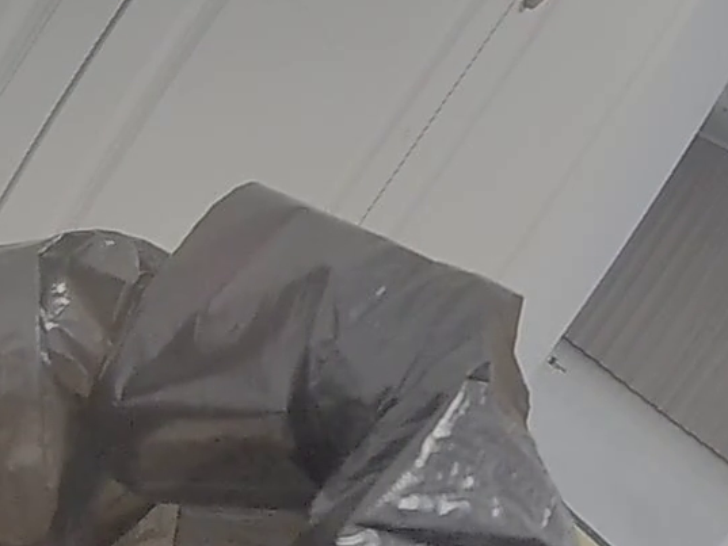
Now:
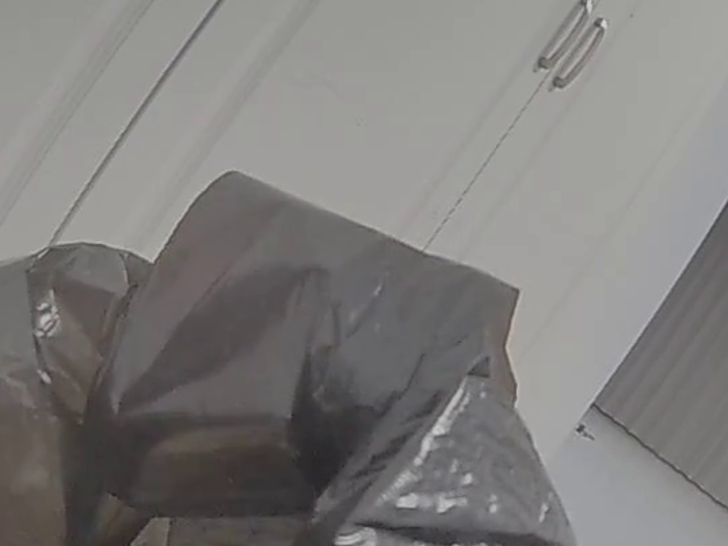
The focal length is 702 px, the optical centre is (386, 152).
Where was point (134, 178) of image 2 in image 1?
[102, 100]
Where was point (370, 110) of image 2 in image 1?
[340, 30]
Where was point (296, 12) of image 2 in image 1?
out of view
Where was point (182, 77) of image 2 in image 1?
out of view
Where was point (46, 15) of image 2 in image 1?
out of view
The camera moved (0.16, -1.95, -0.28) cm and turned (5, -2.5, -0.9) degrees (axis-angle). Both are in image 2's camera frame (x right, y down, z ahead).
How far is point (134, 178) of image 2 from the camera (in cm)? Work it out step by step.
Match in image 1: (102, 100)
Lens distortion: too large to triangulate
Depth: about 58.4 cm
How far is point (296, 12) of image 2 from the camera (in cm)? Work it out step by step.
Match in image 1: out of view, so can't triangulate
Depth: about 61.4 cm
